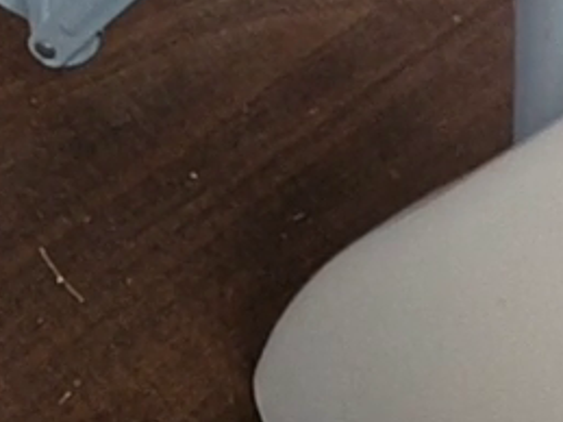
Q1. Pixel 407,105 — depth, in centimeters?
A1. about 22.3 centimeters

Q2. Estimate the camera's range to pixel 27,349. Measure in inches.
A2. about 6.6 inches

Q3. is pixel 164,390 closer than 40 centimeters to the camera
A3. yes

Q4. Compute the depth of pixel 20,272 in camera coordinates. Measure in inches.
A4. about 7.0 inches

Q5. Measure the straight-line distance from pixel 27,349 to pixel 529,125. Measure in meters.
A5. about 0.129 meters

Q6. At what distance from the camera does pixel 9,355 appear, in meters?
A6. about 0.166 meters

